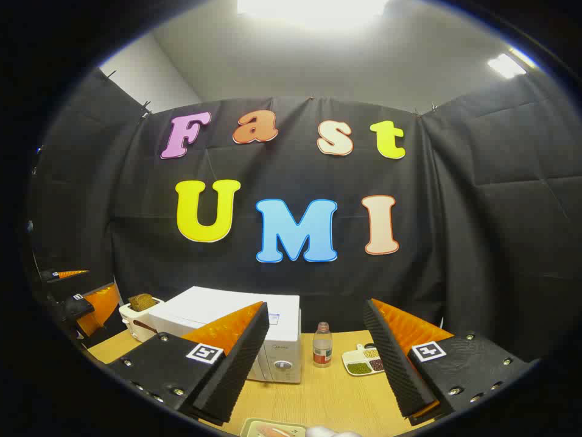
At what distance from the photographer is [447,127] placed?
666mm

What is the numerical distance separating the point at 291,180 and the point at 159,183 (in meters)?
0.68

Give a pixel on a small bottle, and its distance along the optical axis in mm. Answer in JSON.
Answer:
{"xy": [321, 344], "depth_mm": 437}

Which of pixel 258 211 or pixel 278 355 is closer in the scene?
pixel 278 355

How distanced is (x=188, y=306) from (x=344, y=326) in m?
0.66

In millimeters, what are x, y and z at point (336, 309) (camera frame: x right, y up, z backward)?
(186, -450, -745)

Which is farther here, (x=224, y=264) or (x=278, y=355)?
(x=224, y=264)

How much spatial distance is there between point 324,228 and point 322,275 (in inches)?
8.69

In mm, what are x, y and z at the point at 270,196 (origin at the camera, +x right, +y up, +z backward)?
(-88, 105, -822)

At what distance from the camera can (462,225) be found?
592 mm

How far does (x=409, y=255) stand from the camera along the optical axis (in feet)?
2.48

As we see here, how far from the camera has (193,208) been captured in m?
0.82

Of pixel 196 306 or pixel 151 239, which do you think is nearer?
pixel 196 306

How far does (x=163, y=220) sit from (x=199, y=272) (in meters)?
0.33

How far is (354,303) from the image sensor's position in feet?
2.44

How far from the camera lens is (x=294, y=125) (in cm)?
86.5

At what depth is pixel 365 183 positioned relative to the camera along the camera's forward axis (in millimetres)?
819

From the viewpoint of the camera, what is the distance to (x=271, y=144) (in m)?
0.85

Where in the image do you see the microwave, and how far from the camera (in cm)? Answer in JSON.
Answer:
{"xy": [217, 313], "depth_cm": 44.3}
